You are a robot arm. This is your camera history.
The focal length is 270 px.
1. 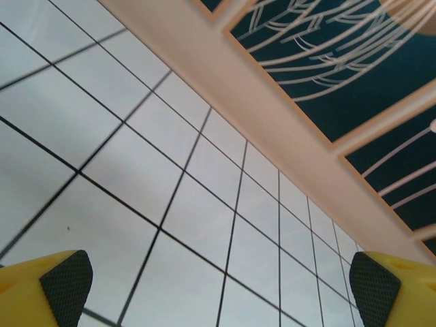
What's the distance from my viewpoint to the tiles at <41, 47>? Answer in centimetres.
Approximately 30.8 cm.

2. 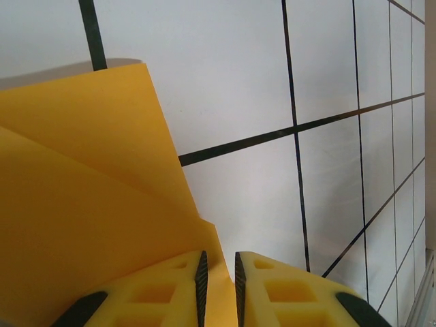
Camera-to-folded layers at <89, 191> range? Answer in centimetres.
Approximately 6.9 cm.

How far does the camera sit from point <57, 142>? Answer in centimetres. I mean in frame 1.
Approximately 26.0 cm.

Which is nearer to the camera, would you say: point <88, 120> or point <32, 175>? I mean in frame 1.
Point <32, 175>.

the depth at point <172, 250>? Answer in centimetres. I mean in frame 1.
Approximately 28.5 cm.

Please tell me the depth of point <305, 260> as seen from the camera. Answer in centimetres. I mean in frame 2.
Approximately 15.9 cm.

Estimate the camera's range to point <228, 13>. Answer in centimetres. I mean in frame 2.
Approximately 10.8 cm.

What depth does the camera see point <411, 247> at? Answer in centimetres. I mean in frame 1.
Approximately 70.4 cm.

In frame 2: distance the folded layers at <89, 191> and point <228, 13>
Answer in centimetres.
Approximately 8.7 cm.

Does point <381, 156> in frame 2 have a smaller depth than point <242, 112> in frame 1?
Yes.

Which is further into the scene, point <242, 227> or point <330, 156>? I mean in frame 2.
Point <330, 156>.

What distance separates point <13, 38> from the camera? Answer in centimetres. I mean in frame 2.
Approximately 6.0 cm.

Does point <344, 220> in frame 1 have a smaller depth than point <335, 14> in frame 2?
No.

